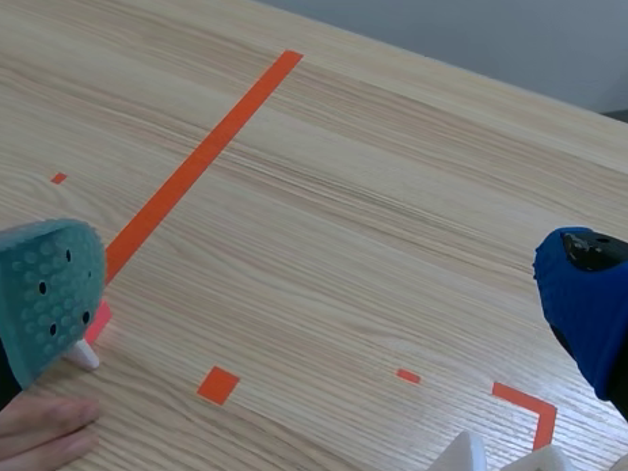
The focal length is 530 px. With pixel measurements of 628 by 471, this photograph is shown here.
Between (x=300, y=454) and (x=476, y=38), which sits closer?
(x=300, y=454)

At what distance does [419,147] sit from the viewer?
18.19 inches

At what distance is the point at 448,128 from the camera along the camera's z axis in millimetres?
478

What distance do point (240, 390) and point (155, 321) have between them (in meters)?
0.075

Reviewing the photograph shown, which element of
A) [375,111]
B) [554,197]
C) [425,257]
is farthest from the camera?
[375,111]

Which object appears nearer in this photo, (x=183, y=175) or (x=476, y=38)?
(x=183, y=175)

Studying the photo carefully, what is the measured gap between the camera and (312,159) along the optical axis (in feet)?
1.475

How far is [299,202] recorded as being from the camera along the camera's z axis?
420mm

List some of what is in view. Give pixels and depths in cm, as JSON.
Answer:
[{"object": "bench", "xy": [373, 177], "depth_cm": 43.9}]

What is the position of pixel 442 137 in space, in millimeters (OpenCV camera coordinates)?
(116, -88, 470)

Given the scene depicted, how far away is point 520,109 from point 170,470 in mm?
424

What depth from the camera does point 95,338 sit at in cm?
34.9

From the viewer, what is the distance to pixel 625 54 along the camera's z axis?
4.124 feet

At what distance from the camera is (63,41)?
1.746ft

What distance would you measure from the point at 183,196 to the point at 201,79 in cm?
14.3

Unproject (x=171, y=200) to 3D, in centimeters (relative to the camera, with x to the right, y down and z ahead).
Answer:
(-10.8, -2.7, 41.8)

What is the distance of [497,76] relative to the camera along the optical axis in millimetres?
1266

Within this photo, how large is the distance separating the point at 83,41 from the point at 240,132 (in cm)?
20.1
